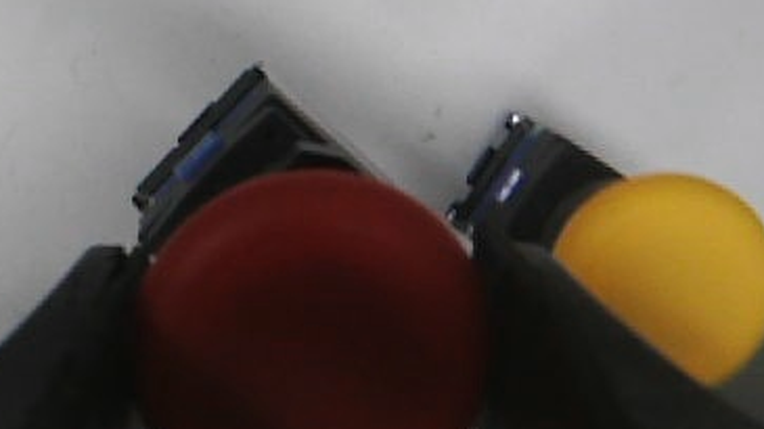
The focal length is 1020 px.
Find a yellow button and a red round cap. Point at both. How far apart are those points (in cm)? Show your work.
Yellow button: pixel (668, 250), depth ≈ 16.9 cm
Red round cap: pixel (315, 340), depth ≈ 10.8 cm
Gap in the image plane ≈ 5.9 cm
Depth gap = 16.9 - 10.8 = 6.1 cm
Total distance = √(gap in the image plane² + depth gap²) = √(5.9² + 6.1²) = 8.5 cm
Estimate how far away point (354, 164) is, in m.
0.15
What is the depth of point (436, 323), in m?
0.11
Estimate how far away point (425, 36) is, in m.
0.24
